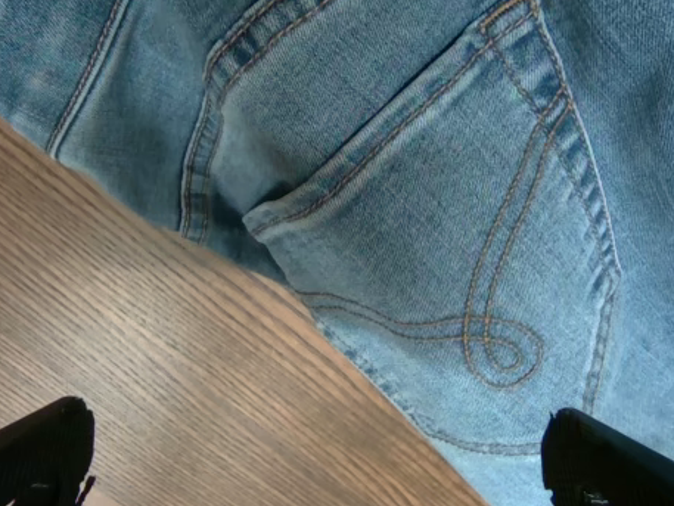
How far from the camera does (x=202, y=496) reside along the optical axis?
25.4 cm

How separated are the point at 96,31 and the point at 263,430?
0.191m

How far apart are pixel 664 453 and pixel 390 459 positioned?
0.143 m

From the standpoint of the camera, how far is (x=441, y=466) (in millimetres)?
256

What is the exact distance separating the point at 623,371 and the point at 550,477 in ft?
0.549

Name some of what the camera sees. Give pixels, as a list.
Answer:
- back pocket (453, 242)
- jeans (440, 182)

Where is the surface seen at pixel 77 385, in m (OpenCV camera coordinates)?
(-0.127, 0.065, 0.229)

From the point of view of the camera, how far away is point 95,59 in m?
0.138

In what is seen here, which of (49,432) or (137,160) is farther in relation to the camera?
(137,160)

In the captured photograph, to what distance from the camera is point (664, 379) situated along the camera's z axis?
237mm

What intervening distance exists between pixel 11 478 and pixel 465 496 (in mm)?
249

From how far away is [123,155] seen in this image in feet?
0.527

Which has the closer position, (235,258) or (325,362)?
(235,258)

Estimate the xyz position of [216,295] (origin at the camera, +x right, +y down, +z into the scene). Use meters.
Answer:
(-0.056, 0.020, 0.218)

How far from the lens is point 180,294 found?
0.712ft

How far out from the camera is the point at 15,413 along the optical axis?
0.232 meters

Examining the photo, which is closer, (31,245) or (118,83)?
(118,83)

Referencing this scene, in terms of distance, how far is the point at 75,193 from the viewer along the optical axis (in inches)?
7.87
